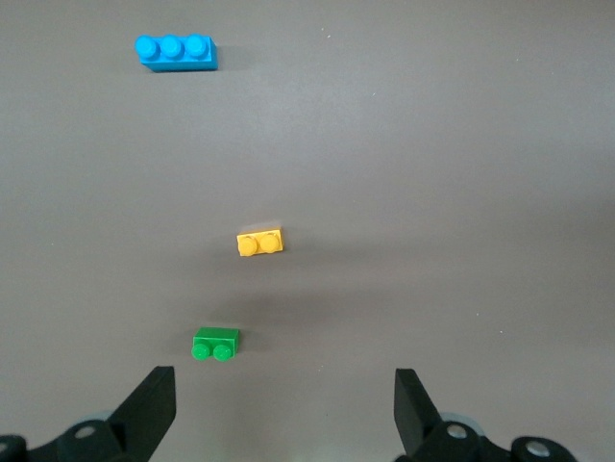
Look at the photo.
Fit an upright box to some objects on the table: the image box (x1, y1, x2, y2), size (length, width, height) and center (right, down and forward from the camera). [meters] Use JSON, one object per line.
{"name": "blue toy brick", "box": [135, 34, 218, 72], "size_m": [0.098, 0.038, 0.051], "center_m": [-0.171, -0.236, 0.502]}
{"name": "green toy brick", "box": [192, 327, 239, 362], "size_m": [0.065, 0.031, 0.051], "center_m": [-0.139, 0.172, 0.572]}

